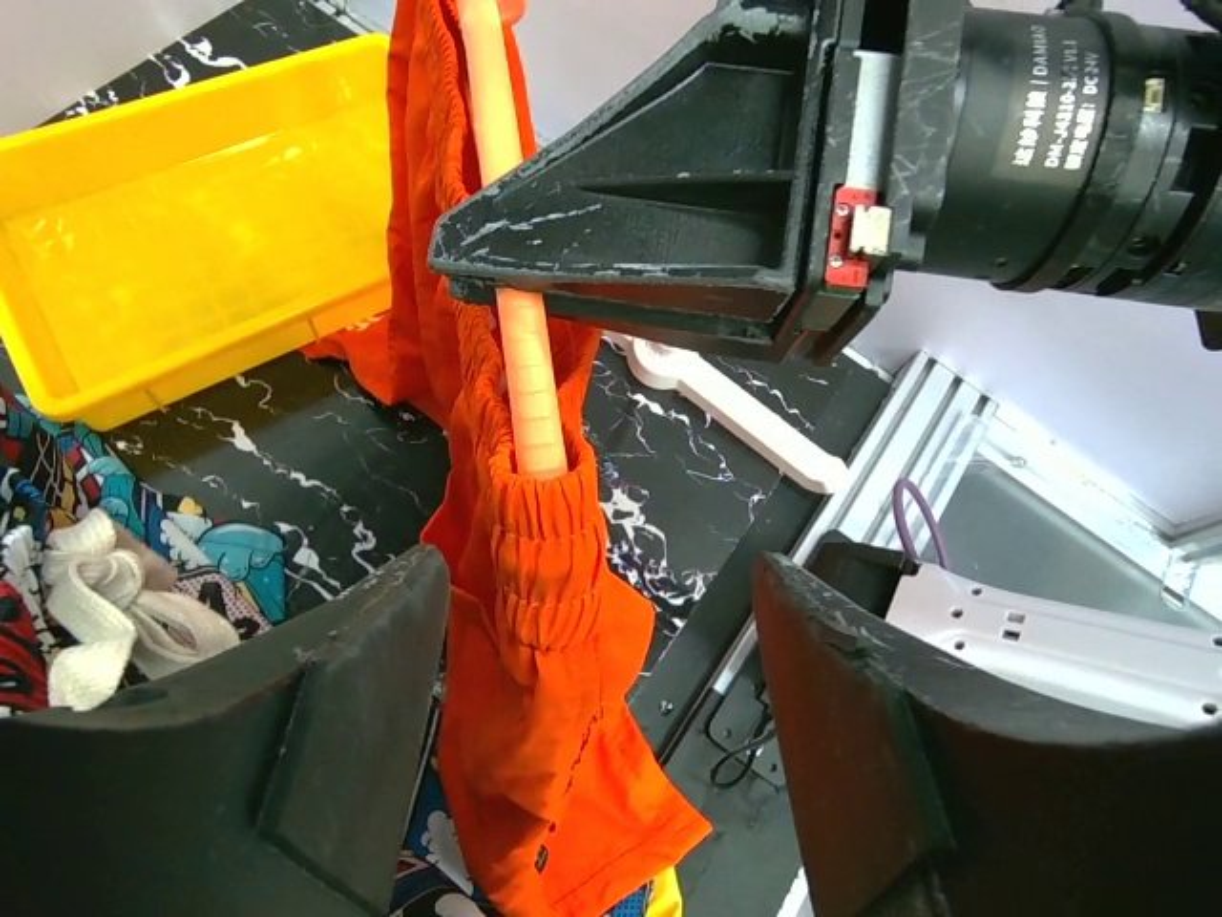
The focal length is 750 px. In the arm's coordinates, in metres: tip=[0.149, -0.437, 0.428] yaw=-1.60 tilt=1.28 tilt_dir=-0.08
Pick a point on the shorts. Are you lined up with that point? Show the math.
Shorts: at (545, 652)
Going straight down, the gripper lands at: (583, 595)
Gap right in the picture ≈ -0.008 m
Gap up in the picture ≈ -0.011 m
Picture right, in the arm's axes = (cos(yaw), sin(yaw)) = (cos(-1.60), sin(-1.60)) = (-0.029, -1.000)
Picture up, in the arm's axes = (-sin(yaw), cos(yaw)) = (1.000, -0.029)
Move = gap right × picture right + gap up × picture up = -0.008 × (-0.029, -1.000) + (-0.011) × (1.000, -0.029) = (-0.011, 0.008) m
Goal = tip + move = (0.149, -0.437) + (-0.011, 0.008) = (0.138, -0.429) m
Length of the move = √((-0.011)² + 0.008²) = 0.014 m
Lined up (within 0.02 m)? 0.014 < 0.02, so yes
